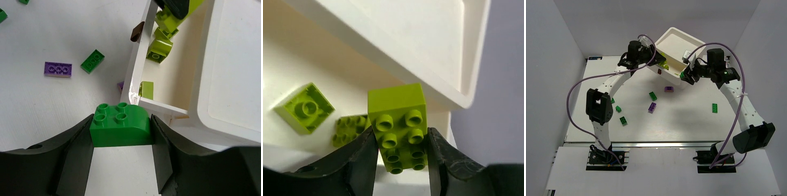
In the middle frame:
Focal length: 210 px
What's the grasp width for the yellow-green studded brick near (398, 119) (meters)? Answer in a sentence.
The yellow-green studded brick near (398, 119) is roughly 0.031 m across.
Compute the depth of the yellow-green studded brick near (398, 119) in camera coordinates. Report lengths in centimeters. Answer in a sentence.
The yellow-green studded brick near (398, 119) is at a depth of 11.9 cm.
